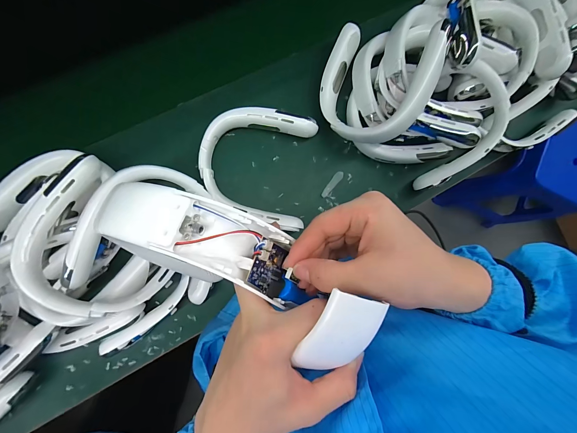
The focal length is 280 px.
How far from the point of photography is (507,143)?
1.909 feet

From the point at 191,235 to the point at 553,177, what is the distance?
1.35 meters

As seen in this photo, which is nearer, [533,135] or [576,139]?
[533,135]

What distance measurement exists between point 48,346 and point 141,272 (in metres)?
0.18

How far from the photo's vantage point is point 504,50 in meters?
0.46

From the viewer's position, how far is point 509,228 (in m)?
1.42

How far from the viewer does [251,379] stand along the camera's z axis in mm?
176

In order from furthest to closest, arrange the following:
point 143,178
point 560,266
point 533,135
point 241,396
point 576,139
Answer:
point 576,139, point 533,135, point 143,178, point 560,266, point 241,396

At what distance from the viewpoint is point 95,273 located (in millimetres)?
450

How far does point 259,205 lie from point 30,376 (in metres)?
0.47

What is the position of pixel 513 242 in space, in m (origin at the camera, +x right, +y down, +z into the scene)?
(1.167, 0.133, 1.436)

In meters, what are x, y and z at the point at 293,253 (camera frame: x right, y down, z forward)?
(0.004, 0.026, 0.194)

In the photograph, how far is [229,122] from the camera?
49.0cm

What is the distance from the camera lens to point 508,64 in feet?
1.52

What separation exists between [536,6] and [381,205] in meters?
0.60

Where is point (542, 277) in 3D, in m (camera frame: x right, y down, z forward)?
(0.181, 0.044, 0.197)

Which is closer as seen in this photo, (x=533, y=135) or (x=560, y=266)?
(x=560, y=266)

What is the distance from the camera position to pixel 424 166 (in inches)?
22.54

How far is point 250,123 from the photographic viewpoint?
49.9cm

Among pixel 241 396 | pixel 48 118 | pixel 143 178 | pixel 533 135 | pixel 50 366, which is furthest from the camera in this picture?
pixel 48 118

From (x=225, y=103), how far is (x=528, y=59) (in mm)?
547

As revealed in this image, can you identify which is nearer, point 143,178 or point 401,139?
point 143,178

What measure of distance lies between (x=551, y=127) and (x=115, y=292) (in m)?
0.88
